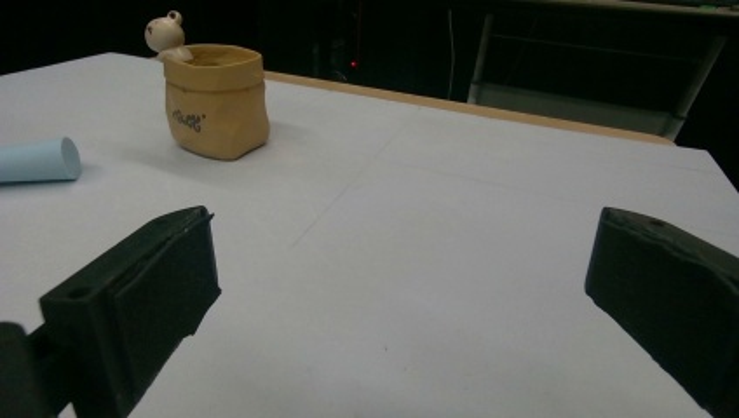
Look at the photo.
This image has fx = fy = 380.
distance between the brush handle seen at column 40, row 161 and pixel column 567, row 161 ... 0.41m
farther one between the brush handle seen at column 40, row 161 and pixel column 262, row 49 ... Pixel column 262, row 49
depth to pixel column 544, row 229 ... 0.25m
est. distance pixel column 424, row 169 to pixel column 544, row 229 ... 0.10m
farther item, pixel column 567, row 161 vs pixel column 265, row 80 ... Pixel column 265, row 80
closest between pixel column 284, row 61 and pixel column 309, row 157 ... Pixel column 309, row 157
distance between pixel column 284, row 61 and pixel column 262, row 49 ... 0.11m
